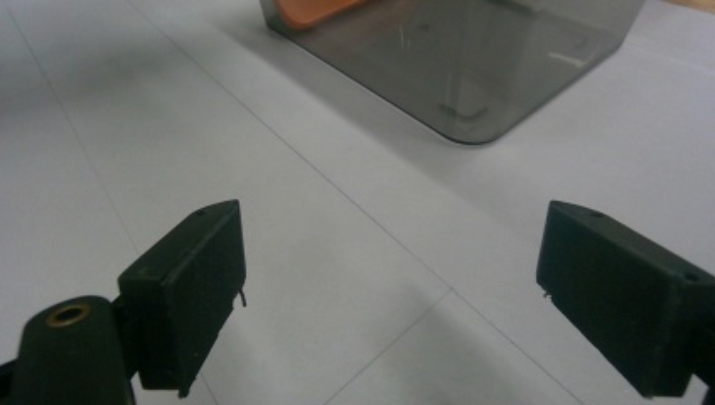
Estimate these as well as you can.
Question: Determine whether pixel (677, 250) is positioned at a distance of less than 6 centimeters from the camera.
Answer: No.

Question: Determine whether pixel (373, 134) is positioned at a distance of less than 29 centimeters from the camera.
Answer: Yes.

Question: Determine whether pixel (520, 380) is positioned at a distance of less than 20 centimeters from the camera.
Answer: Yes.

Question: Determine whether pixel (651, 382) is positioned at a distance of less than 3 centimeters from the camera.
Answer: No.

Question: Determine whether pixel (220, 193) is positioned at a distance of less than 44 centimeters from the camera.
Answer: Yes.

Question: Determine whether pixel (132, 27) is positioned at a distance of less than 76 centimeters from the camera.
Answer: Yes.

